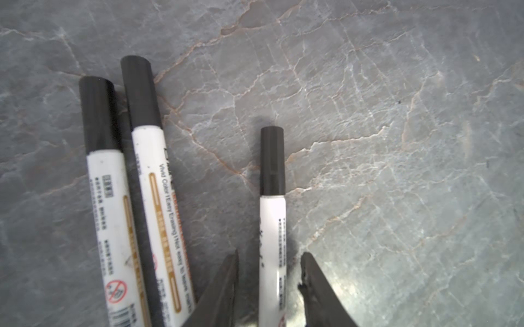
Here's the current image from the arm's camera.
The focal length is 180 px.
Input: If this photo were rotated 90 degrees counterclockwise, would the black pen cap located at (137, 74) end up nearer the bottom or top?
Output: bottom
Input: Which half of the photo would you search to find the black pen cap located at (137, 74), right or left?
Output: left
